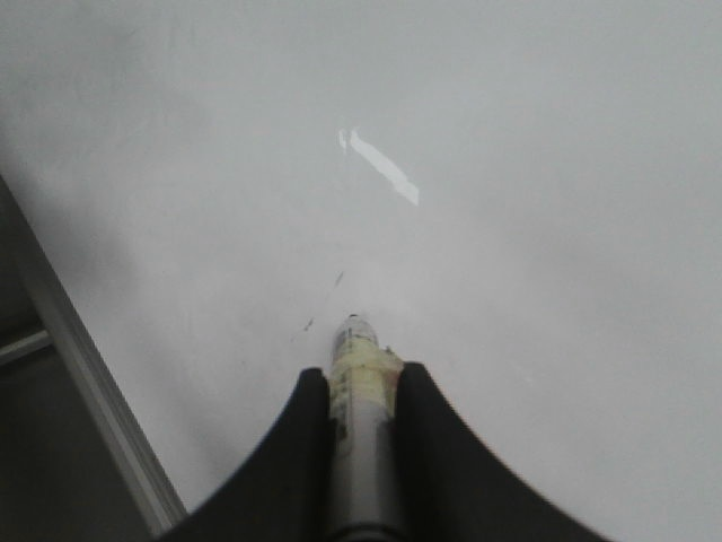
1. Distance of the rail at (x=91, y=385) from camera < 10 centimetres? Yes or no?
No.
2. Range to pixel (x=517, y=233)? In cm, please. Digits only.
18.3
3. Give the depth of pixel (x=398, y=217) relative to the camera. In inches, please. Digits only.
8.1
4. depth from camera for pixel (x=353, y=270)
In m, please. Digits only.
0.213
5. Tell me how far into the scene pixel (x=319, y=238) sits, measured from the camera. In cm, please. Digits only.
22.3
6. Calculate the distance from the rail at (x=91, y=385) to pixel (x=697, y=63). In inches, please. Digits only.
11.2
